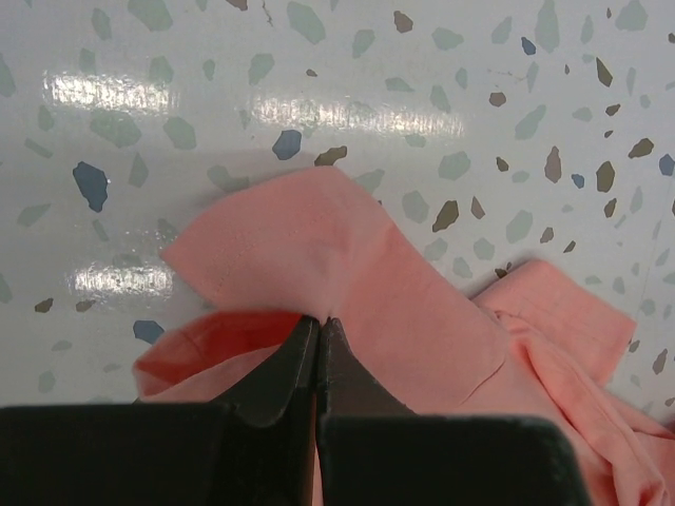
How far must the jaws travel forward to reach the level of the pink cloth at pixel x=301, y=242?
0.043 meters
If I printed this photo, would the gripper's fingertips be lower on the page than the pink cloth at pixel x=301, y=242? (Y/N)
Y
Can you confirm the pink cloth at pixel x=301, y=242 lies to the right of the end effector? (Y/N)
N
